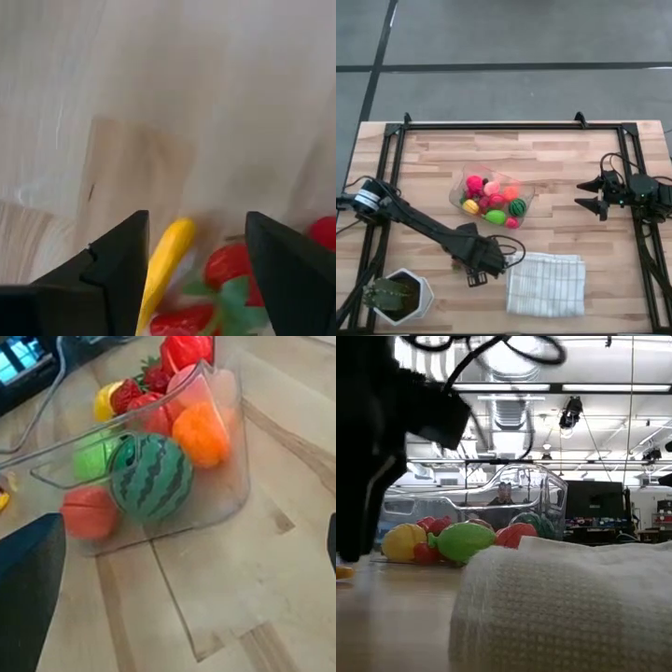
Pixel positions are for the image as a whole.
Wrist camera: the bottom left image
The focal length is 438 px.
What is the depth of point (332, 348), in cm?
39.9
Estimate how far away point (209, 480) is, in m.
0.337
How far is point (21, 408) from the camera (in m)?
0.697
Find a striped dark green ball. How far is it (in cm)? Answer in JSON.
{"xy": [149, 477], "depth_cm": 28.7}
